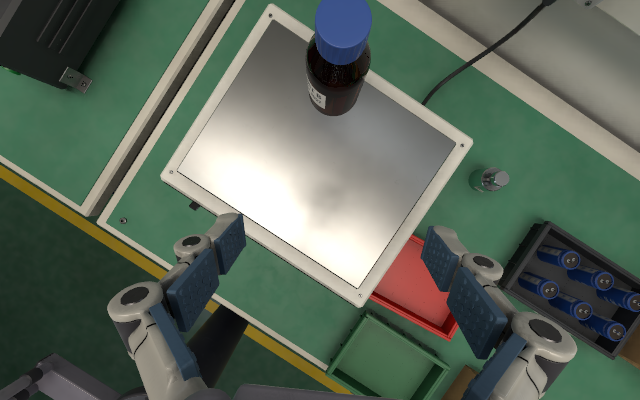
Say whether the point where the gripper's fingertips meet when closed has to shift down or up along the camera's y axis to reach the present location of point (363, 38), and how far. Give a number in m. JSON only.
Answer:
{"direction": "up", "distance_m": 0.154}

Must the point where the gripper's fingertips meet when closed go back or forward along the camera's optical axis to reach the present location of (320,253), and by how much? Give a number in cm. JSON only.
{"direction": "forward", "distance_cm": 20.1}

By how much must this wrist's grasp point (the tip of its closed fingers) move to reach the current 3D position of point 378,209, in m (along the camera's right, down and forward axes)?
(0.078, -0.007, 0.199)

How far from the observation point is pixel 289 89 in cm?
33.1

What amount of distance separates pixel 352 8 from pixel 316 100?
0.113 metres

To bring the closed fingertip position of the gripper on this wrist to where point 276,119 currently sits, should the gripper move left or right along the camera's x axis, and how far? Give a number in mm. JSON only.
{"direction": "left", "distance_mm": 70}

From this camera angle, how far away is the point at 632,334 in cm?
47.2

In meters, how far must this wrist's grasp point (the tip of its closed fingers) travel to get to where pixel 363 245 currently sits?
0.214

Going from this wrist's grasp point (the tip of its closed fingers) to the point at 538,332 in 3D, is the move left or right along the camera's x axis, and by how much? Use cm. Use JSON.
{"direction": "right", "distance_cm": 5.9}

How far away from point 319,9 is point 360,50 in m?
0.046

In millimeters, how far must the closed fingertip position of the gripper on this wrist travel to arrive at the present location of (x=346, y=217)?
202

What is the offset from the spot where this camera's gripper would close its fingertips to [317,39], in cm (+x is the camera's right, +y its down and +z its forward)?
(-1.0, -16.0, 6.2)

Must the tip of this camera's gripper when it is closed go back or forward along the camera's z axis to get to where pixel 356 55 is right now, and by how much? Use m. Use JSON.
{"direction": "forward", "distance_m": 0.069}

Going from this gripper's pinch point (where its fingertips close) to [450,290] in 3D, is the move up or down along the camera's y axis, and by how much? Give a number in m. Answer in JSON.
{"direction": "down", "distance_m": 0.020}

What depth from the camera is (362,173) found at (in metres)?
0.336

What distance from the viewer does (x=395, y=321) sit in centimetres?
48.2

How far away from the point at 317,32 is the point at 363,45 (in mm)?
41

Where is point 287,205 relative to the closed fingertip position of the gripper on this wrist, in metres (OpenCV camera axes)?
(-0.055, -0.013, 0.199)

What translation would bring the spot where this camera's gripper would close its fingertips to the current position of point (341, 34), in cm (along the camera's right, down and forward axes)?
(1.0, -15.7, 5.2)

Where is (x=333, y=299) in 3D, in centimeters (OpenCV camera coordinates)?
(2.8, 20.7, 48.0)
